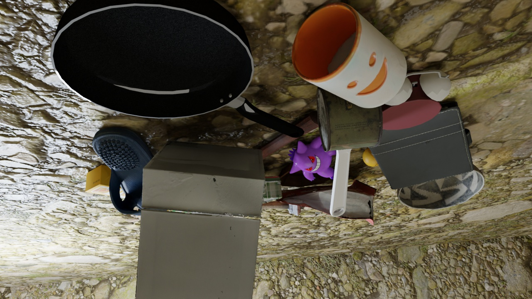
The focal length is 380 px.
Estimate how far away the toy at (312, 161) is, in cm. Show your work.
Opposite edges: (288, 154), (335, 154)
Actual span ≈ 9.0 cm
Span in pixels = 335 − 288 = 47 px
Distance from the camera = focal length × actual span / span in pixels = 380 × 9.0 / 47 = 72.8 cm
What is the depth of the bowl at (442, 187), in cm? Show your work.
Opposite edges: (401, 203), (483, 178)
Actual span ≈ 19.3 cm
Span in pixels = √((483 − 401)² + (203 − 178)²) = 86 px
Distance from the camera = focal length × actual span / span in pixels = 380 × 19.3 / 86 = 85.3 cm
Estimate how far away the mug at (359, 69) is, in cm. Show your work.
Opposite edges: (306, 19), (401, 103)
Actual span ≈ 13.8 cm
Span in pixels = √((401 − 306)² + (103 − 19)²) = 127 px
Distance from the camera = focal length × actual span / span in pixels = 380 × 13.8 / 127 = 41.3 cm
